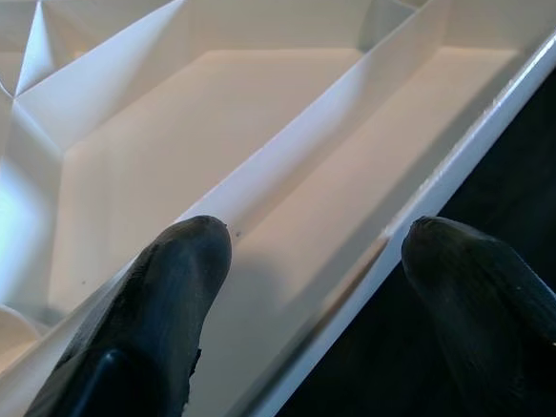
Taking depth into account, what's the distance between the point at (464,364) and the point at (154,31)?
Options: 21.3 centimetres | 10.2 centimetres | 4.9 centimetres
21.3 centimetres
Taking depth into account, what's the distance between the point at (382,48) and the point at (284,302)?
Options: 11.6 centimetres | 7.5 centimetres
11.6 centimetres
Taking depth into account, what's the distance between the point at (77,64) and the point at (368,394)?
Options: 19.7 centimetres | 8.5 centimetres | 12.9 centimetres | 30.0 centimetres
19.7 centimetres
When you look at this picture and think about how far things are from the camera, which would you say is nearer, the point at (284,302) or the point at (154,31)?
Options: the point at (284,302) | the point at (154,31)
the point at (284,302)
